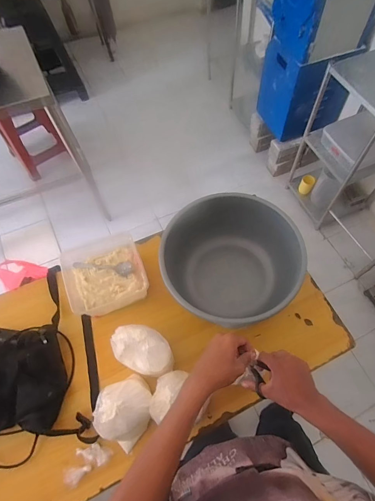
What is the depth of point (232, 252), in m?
0.718
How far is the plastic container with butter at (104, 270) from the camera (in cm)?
81.5
